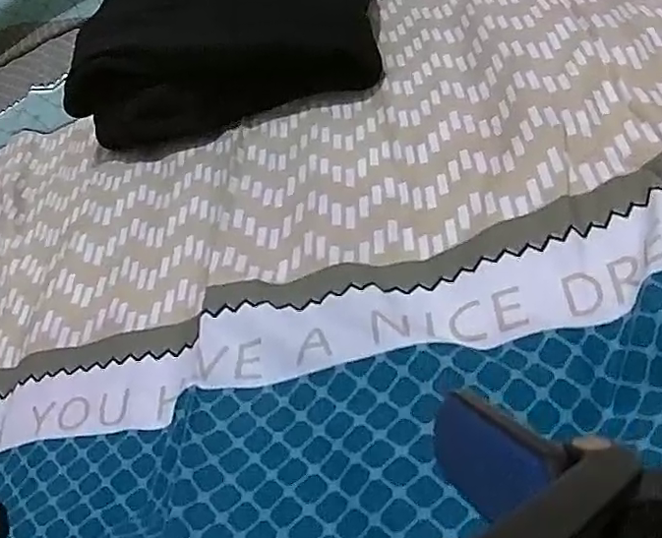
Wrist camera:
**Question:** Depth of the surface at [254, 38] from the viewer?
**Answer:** 40.4 centimeters

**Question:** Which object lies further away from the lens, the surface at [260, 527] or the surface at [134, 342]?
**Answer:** the surface at [134, 342]

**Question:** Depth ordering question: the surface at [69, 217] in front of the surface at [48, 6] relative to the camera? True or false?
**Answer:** true

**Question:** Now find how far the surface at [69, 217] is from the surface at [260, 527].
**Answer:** 27.7 centimeters

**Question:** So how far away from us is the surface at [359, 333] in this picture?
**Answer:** 27.2 centimeters

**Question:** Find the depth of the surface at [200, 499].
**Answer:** 24.2 centimeters

